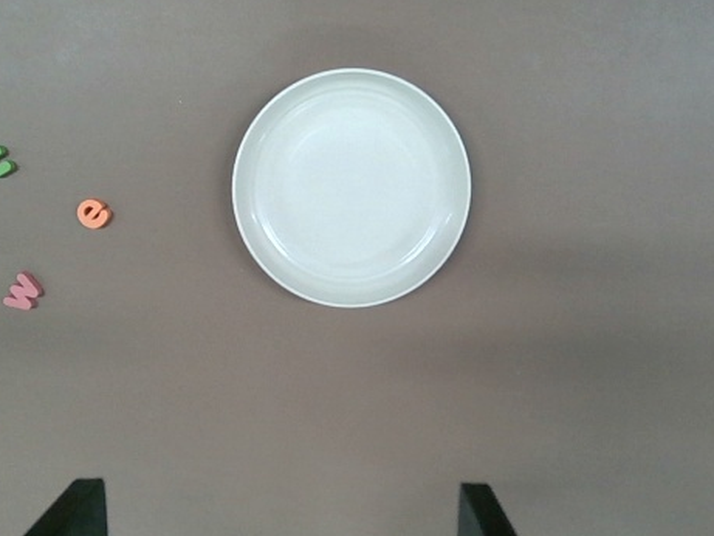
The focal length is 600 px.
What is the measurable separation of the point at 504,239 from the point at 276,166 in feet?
0.690

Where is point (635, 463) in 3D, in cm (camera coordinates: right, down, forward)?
(27.6, 19.5, 60.1)

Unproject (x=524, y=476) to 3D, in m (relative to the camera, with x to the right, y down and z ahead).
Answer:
(0.166, 0.208, 0.601)

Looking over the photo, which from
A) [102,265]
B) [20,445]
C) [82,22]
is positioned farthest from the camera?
[20,445]

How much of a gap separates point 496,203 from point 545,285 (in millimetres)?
90

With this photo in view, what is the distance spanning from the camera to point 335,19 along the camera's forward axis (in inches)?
19.27

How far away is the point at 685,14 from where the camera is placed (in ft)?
1.639

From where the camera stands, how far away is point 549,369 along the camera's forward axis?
0.573 m

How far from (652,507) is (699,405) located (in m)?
0.118

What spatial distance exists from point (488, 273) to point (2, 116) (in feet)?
1.462

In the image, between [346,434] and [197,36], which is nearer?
[197,36]

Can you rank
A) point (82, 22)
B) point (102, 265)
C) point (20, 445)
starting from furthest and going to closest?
point (20, 445) → point (102, 265) → point (82, 22)

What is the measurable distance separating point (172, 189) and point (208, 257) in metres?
0.068

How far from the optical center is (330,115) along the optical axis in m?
0.501

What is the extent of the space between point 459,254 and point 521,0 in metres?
0.214

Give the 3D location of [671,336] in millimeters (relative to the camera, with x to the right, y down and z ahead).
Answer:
(292, 64, 568)

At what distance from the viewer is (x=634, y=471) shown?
1.980ft

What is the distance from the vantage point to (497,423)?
585 mm

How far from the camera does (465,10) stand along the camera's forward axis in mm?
492

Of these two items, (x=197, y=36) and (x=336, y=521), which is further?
(x=336, y=521)

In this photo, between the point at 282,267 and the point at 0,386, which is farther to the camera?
the point at 0,386

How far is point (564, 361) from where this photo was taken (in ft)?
1.874

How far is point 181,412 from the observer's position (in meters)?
0.572
